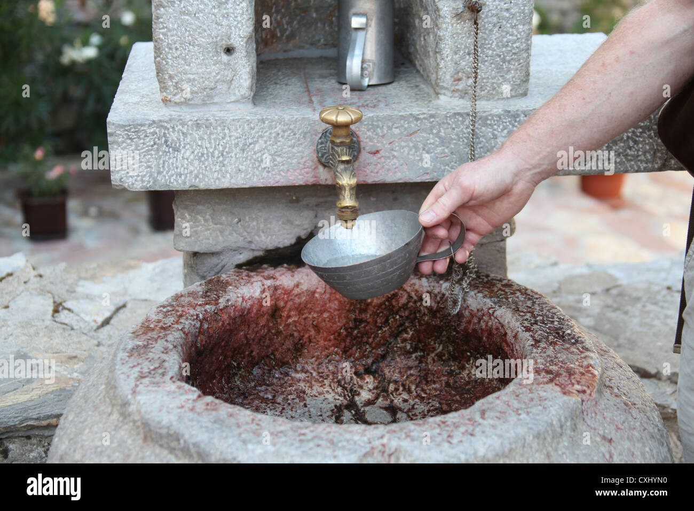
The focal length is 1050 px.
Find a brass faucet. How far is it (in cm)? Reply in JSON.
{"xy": [340, 157], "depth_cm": 109.2}
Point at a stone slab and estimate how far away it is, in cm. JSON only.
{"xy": [294, 125], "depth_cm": 114.2}
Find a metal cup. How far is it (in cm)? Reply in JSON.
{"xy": [372, 254], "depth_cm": 116.3}
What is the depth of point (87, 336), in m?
1.398
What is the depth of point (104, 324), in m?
1.440
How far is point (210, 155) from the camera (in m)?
1.138
